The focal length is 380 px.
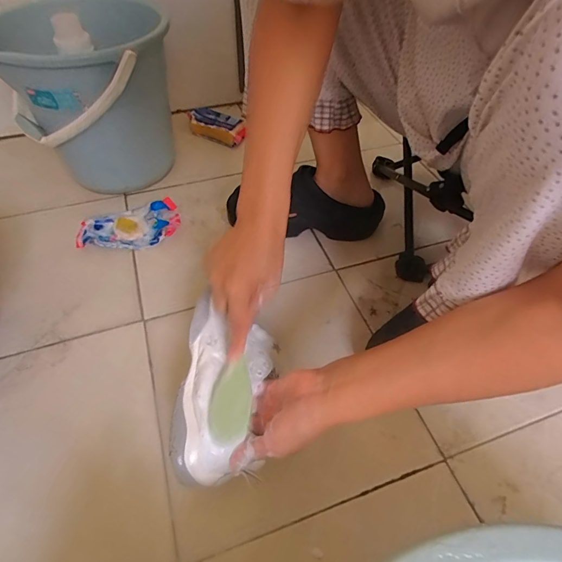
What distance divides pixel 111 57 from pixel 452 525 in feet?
2.32

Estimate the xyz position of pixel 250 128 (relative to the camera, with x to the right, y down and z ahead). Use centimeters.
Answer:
(-3.1, -15.5, 38.3)

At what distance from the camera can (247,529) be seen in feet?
1.26

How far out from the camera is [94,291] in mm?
572

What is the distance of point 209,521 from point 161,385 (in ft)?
0.55

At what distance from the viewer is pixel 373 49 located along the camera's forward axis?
44.8cm

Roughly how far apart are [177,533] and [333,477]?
170 mm

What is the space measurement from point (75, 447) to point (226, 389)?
0.21 meters

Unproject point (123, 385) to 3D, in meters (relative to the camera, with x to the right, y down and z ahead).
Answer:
(-0.201, 0.134, 0.479)

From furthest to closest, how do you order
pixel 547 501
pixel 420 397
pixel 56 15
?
pixel 56 15, pixel 547 501, pixel 420 397

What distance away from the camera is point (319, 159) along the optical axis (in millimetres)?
574

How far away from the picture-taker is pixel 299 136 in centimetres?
38.0

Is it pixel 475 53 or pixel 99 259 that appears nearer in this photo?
pixel 475 53

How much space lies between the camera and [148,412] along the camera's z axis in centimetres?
45.9

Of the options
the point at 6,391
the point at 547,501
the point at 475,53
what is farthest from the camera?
the point at 6,391

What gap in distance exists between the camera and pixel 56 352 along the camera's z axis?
1.671ft

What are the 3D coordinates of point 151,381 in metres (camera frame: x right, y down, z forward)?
(-0.167, 0.129, 0.483)

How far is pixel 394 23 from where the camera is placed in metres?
0.43

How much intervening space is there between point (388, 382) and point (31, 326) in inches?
19.44

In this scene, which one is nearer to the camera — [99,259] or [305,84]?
[305,84]

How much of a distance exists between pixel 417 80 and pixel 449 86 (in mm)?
48

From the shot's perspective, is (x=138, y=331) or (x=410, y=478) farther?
(x=138, y=331)

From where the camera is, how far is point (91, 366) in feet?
1.63
